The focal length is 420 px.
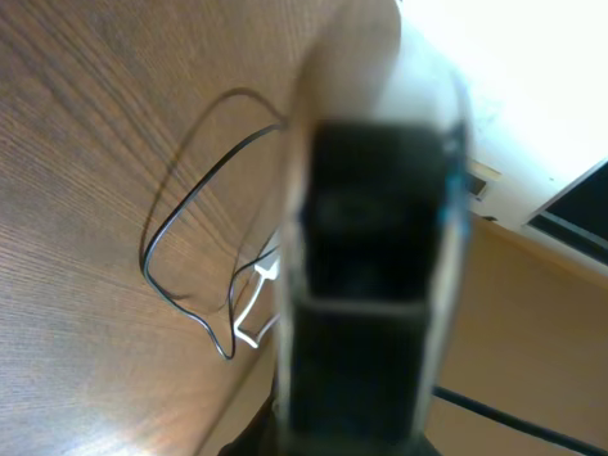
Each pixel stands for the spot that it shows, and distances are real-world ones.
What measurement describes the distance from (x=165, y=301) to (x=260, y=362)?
0.50 metres

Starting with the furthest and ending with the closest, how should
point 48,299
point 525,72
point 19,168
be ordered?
point 525,72 > point 48,299 > point 19,168

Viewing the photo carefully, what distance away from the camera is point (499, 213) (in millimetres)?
945

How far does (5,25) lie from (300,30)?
24.3 cm

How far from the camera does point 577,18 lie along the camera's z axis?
44.9 centimetres

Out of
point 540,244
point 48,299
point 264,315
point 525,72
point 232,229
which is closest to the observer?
point 48,299

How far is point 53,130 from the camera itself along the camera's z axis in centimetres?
21.5

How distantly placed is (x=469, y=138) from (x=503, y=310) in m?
0.42

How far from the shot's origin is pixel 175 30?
24.8 centimetres

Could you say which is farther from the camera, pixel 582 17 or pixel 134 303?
pixel 582 17

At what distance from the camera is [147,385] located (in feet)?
1.50

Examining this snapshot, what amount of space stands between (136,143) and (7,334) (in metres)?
0.13

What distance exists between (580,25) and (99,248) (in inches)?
21.44

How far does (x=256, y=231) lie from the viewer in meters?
0.51

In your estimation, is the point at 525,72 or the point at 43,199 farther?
the point at 525,72

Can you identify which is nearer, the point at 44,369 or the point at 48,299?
the point at 48,299

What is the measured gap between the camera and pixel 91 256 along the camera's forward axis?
284 mm

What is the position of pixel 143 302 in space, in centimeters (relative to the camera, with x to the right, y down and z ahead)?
(-13.5, 6.3, 36.7)

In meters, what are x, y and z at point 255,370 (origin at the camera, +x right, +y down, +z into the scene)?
(-0.096, 0.287, 0.850)

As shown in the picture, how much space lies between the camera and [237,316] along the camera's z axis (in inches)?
23.30

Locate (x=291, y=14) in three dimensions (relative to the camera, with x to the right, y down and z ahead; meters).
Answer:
(-0.010, -0.175, 0.343)

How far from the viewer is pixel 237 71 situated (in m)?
0.32

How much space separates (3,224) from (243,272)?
12.90 inches
